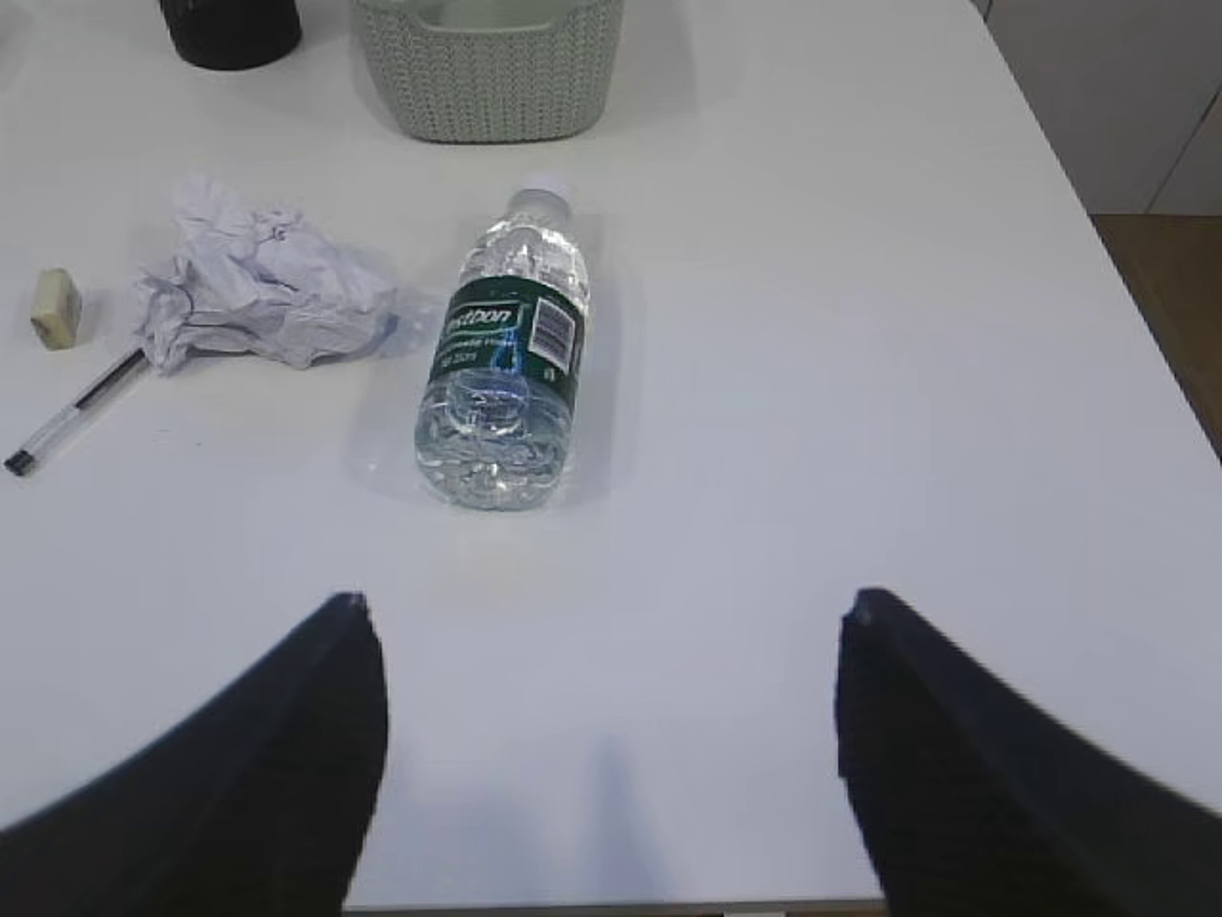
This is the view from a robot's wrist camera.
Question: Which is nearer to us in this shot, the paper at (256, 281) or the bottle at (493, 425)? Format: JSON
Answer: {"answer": "bottle"}

